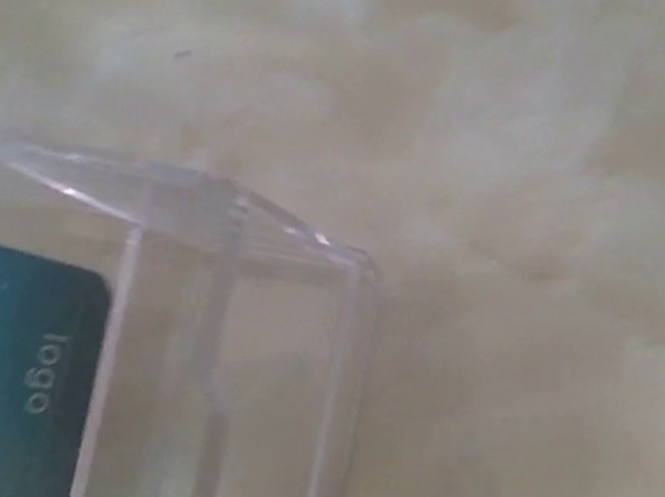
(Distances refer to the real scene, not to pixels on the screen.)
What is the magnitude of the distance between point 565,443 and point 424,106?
6.7cm

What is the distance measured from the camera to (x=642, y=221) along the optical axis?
0.128 metres

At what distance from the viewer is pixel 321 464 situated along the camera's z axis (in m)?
0.122

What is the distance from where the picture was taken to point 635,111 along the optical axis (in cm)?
13.2

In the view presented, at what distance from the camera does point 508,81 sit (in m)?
0.134

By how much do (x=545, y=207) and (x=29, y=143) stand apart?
9.8 centimetres

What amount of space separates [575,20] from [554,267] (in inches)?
1.90

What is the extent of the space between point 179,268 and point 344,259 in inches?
1.20

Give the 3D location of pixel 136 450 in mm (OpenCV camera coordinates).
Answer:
(-35, 36, 123)

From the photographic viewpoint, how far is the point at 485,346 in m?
0.125

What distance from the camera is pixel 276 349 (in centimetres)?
12.6

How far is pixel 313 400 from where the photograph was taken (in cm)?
12.4

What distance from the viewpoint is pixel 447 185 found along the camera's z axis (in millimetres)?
131

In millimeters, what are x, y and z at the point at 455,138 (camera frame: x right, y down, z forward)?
(23, -21, 132)
